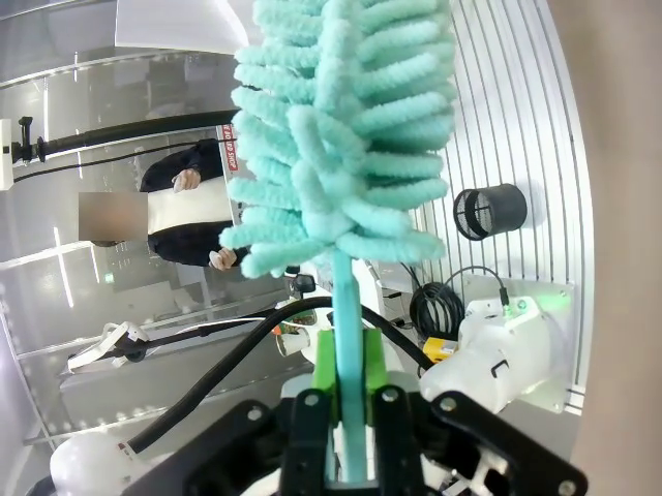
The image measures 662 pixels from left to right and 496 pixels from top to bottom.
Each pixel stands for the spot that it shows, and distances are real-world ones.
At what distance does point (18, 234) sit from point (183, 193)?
1423mm

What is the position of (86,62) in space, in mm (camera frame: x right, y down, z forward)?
(-1700, -1344, 1930)

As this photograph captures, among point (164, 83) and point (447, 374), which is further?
point (164, 83)

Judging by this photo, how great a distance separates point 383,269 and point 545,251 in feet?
1.294

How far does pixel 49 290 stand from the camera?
1918 millimetres

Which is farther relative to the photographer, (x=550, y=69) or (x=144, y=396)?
(x=144, y=396)

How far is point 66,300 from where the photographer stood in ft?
6.525

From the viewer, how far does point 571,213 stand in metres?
0.474

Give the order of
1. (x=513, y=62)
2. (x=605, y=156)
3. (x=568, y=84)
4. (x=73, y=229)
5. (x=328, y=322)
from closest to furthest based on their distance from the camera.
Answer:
(x=605, y=156) → (x=568, y=84) → (x=513, y=62) → (x=328, y=322) → (x=73, y=229)

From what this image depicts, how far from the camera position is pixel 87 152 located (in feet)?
6.604

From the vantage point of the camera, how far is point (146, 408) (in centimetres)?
237.4

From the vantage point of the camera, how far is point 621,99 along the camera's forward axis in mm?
262

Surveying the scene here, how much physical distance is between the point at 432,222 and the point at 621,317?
1.518 feet

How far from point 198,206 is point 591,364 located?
4.928 feet

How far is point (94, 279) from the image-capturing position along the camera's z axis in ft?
6.815

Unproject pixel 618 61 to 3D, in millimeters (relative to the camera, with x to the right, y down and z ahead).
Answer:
(281, -191, 250)

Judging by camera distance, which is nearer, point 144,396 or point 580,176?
point 580,176

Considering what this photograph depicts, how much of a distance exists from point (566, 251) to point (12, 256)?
8.986 feet

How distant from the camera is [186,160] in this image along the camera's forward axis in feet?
4.830

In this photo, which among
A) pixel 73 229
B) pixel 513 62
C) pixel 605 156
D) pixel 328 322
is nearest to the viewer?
pixel 605 156

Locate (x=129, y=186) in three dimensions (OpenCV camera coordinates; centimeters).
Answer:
(-133.0, -46.0, 217.7)

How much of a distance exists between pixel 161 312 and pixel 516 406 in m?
2.314

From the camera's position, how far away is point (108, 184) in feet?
6.899
